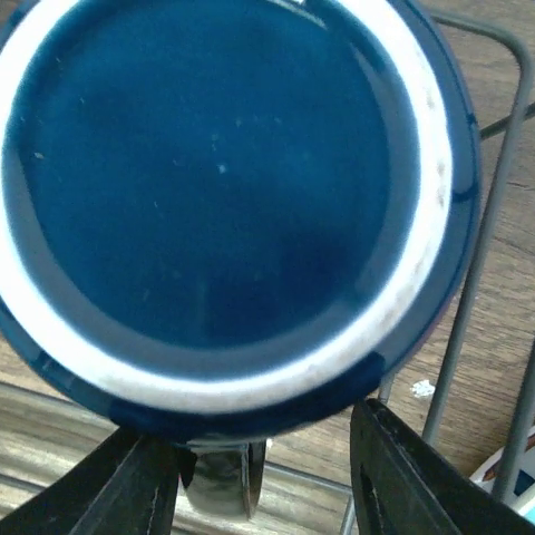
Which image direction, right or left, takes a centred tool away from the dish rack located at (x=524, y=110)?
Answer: left
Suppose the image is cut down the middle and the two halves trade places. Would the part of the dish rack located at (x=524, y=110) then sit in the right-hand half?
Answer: no
